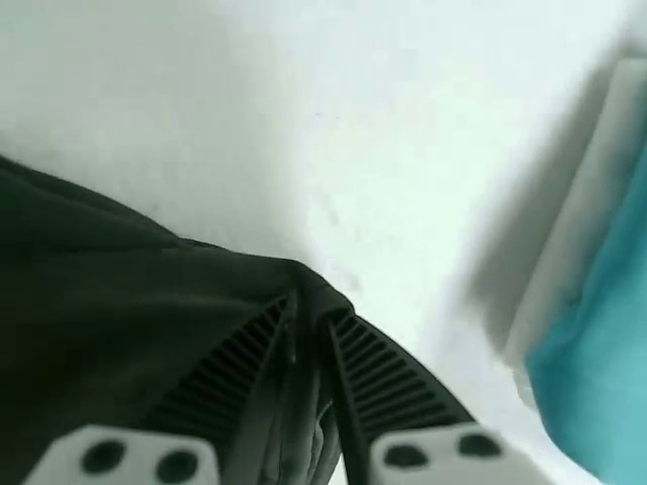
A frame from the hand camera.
**which of point 408,405 and point 498,87 does the camera see from farther away**
point 498,87

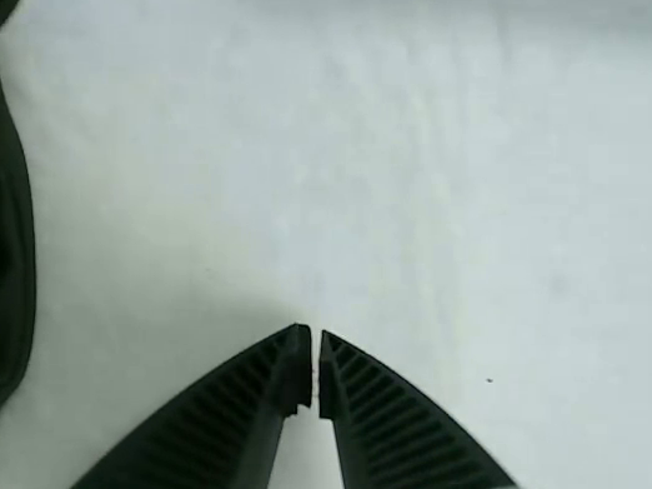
**which of point 411,393 and point 250,114 does the camera see from farther away**
point 250,114

